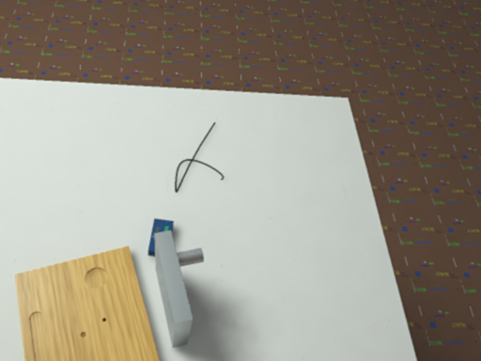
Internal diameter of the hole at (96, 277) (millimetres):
32
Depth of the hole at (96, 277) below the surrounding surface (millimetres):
4
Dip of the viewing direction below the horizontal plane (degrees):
53
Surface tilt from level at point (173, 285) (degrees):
0
